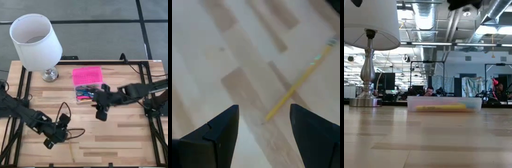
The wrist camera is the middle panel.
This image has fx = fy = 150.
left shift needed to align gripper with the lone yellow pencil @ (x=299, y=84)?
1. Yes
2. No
2. No
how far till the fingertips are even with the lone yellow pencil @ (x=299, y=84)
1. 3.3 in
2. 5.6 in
2. 5.6 in
